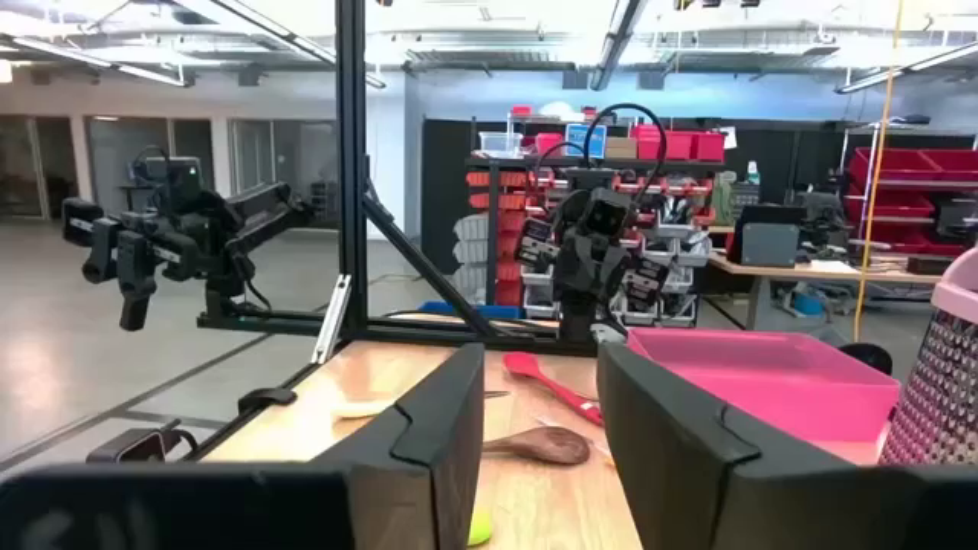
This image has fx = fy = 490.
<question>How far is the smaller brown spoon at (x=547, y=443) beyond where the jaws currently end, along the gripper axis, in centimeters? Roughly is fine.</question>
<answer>31cm</answer>
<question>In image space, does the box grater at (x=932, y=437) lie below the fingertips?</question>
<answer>yes</answer>
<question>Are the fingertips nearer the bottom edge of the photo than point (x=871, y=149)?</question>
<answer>yes</answer>
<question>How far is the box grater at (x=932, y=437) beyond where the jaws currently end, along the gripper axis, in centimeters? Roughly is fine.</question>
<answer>15cm</answer>
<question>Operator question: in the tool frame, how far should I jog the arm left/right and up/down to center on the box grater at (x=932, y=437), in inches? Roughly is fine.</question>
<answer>right: 10in, down: 6in</answer>
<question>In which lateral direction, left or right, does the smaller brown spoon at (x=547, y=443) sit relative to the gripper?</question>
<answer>right</answer>
